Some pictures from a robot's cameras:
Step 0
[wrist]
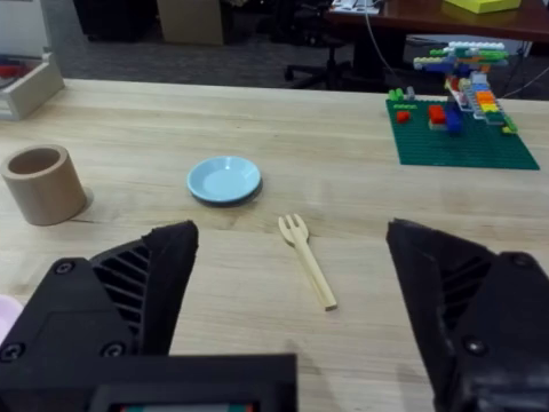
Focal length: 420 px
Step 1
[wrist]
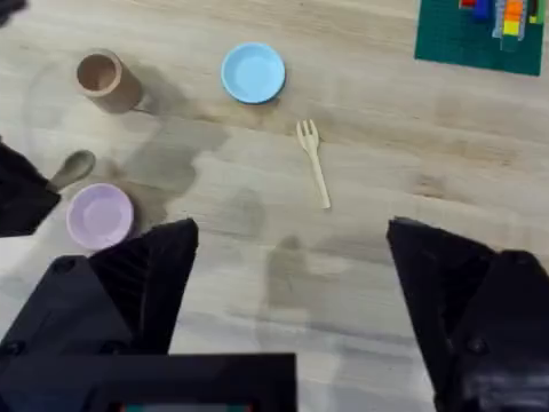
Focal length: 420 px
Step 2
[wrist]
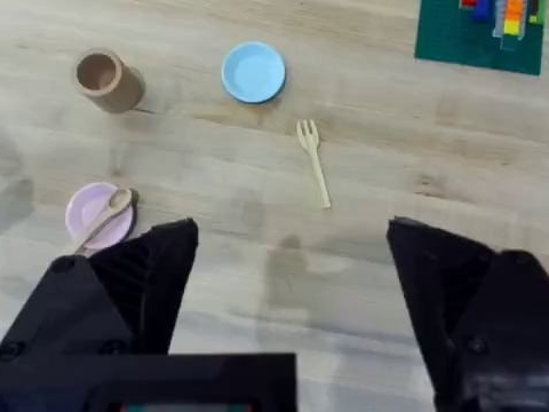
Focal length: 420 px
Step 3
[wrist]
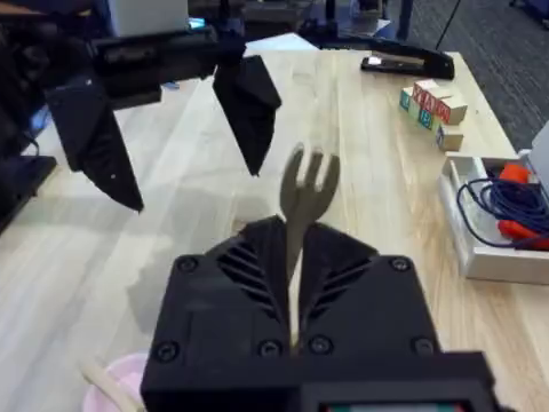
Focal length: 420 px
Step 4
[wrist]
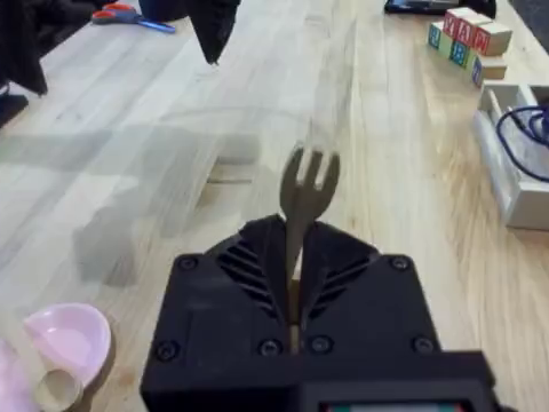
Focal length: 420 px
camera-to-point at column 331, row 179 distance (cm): 18.5
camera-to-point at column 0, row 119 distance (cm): 52.7
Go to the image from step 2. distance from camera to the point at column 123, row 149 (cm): 52.5
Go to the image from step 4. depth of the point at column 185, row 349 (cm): 11.0
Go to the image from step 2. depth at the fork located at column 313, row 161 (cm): 51.0
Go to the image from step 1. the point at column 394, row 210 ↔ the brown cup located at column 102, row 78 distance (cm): 38.7
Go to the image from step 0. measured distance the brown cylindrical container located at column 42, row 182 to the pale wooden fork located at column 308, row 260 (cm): 25.1
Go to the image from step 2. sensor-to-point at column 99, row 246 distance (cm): 50.1
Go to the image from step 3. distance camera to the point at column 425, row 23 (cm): 345.0
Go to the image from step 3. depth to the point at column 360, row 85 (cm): 80.3
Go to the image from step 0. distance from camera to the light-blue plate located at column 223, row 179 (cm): 46.2
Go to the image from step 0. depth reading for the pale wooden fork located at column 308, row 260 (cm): 37.2
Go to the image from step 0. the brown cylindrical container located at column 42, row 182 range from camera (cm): 38.9
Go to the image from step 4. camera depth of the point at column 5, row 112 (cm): 53.7
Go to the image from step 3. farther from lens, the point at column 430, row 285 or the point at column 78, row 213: point at column 78, row 213
